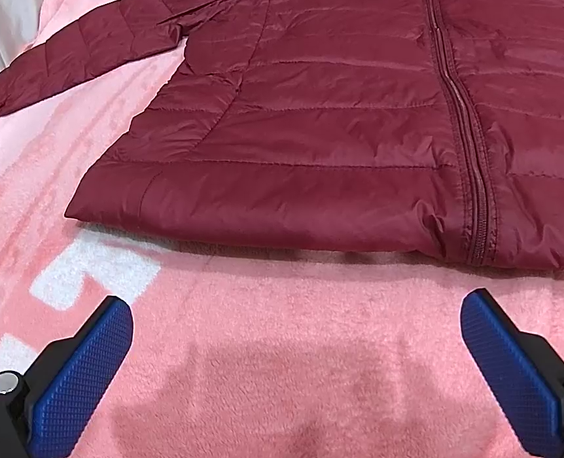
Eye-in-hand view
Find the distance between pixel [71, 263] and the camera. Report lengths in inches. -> around 10.4 inches
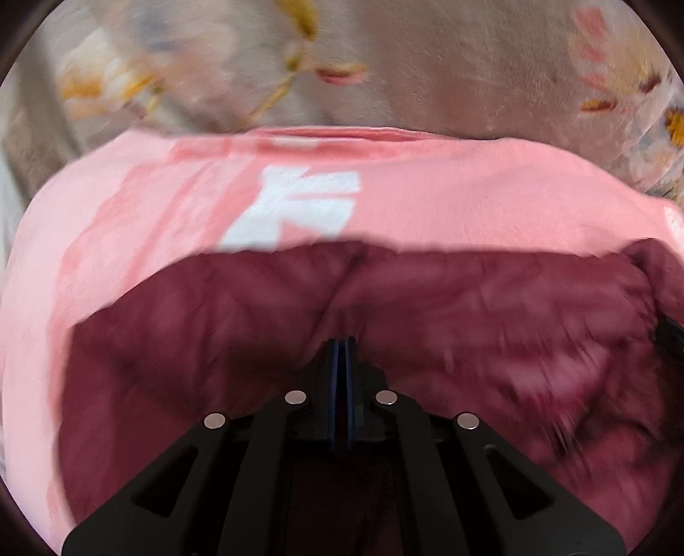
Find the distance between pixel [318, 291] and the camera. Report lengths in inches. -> around 5.3 inches
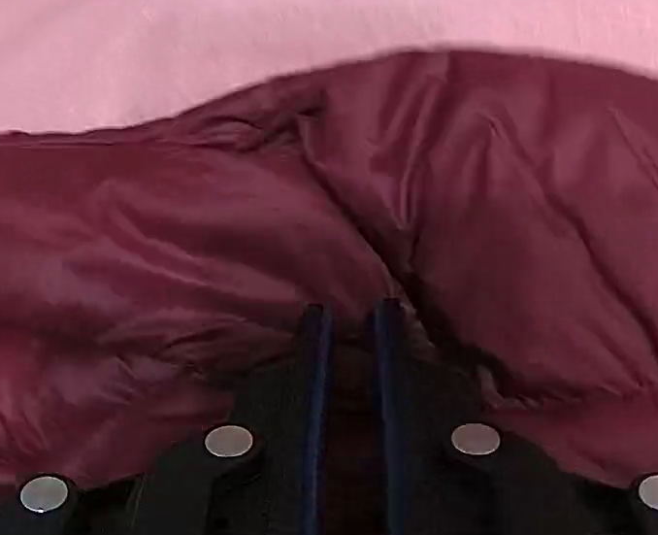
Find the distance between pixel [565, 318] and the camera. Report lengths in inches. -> around 3.9 inches
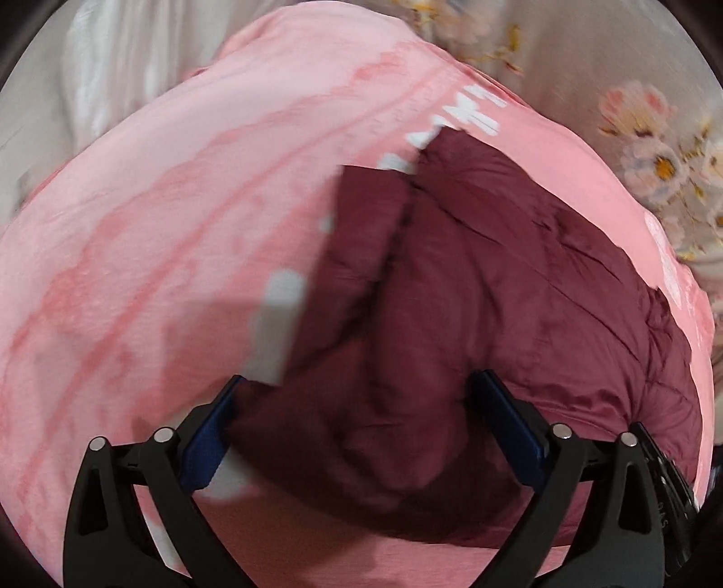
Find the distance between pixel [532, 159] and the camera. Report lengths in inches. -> around 13.3 inches
